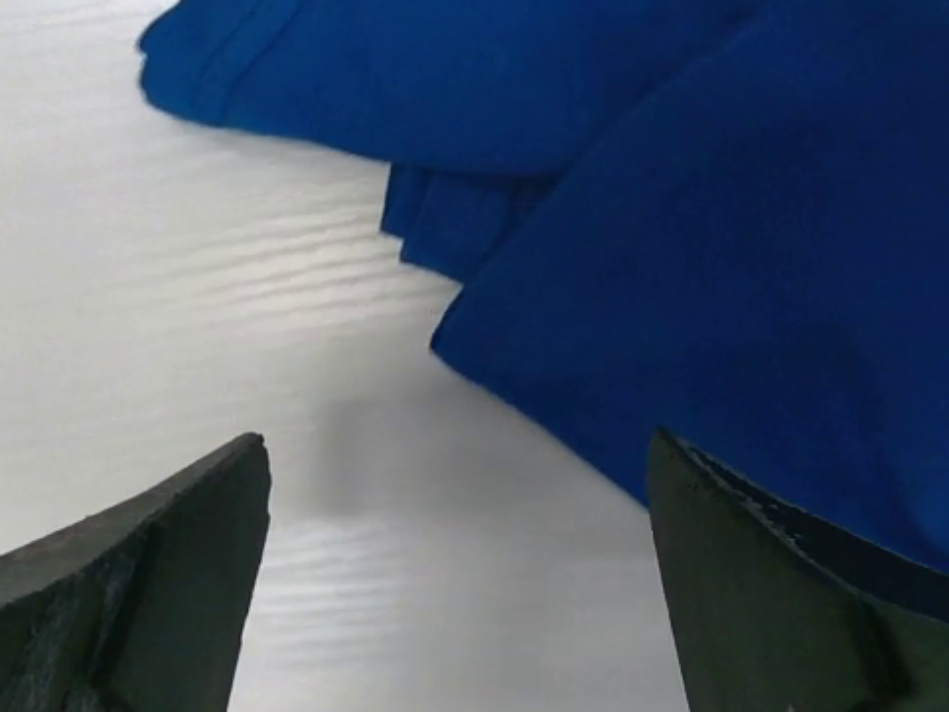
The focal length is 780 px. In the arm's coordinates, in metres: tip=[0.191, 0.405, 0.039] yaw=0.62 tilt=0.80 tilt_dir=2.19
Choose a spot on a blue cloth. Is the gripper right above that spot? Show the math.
Blue cloth: pixel (796, 164)
Spot straight below the gripper: (461, 429)
Offset right in the picture ≈ 0.065 m
Offset up in the picture ≈ 0.056 m
Picture right, in the arm's axes = (cos(yaw), sin(yaw)) = (cos(0.62), sin(0.62)) = (0.814, 0.581)
Picture up, in the arm's axes = (-sin(yaw), cos(yaw)) = (-0.581, 0.814)
Move = offset right × picture right + offset up × picture up = 0.065 × (0.814, 0.581) + 0.056 × (-0.581, 0.814) = (0.020, 0.083) m
Goal = tip + move = (0.191, 0.405) + (0.020, 0.083) = (0.211, 0.488) m
Length of the move = √(0.020² + 0.083²) = 0.085 m
Lined up (within 0.02 m)? 0.085 ≥ 0.02, so no
